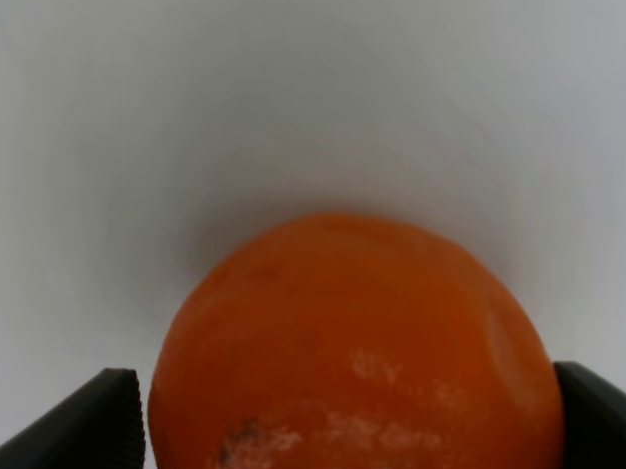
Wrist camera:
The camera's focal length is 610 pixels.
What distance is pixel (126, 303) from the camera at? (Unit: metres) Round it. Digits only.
0.14

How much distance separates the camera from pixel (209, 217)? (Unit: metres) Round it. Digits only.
0.13

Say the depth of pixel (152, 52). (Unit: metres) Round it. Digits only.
0.12

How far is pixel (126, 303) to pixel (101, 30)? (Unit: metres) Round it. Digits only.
0.06

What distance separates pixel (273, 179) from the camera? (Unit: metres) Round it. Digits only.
0.13

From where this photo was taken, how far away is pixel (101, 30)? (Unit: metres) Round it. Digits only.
0.12

